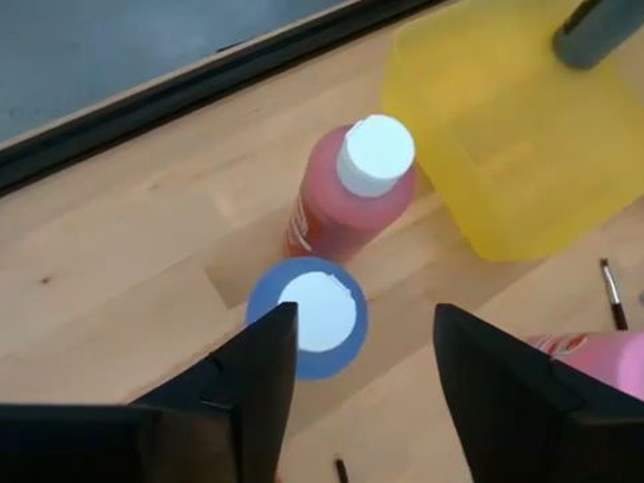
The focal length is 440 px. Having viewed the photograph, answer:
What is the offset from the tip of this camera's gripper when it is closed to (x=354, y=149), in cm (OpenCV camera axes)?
(0.2, -5.5, 5.7)

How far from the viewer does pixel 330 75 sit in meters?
0.36

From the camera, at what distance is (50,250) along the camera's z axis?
0.29 metres

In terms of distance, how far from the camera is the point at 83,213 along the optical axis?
11.85 inches

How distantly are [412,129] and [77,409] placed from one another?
32.2cm

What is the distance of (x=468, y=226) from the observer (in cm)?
32.6

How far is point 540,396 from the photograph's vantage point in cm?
6.2

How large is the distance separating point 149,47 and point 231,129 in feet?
3.77

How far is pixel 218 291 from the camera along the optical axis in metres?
0.30

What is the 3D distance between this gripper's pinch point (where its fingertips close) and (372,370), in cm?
21.0

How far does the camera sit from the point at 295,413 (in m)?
0.29

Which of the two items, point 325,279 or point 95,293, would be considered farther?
point 95,293

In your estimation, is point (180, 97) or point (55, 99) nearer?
point (180, 97)

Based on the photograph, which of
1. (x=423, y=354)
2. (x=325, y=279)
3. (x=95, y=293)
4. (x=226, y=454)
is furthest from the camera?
(x=423, y=354)

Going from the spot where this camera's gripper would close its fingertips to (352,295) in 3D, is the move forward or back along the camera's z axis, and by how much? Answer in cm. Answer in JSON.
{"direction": "forward", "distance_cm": 5.8}

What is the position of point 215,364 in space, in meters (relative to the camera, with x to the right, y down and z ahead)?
(-0.018, 0.020, 0.071)

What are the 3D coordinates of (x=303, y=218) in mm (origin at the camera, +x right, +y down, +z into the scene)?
(-9, -12, 219)

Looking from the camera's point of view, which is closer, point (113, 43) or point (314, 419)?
point (314, 419)

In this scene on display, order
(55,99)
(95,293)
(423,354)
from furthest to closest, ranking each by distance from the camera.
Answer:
(55,99), (423,354), (95,293)

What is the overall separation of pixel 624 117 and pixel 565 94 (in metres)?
0.06

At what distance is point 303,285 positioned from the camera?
0.15 m

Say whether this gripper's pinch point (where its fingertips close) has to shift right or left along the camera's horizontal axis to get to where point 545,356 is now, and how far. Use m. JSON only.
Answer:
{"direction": "right", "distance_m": 0.028}

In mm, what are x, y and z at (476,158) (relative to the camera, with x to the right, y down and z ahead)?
(129, -69, 361)

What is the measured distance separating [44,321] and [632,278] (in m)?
0.45

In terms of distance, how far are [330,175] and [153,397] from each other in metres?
0.14

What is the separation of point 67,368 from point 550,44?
479mm

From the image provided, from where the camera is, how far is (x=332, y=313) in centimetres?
15.9
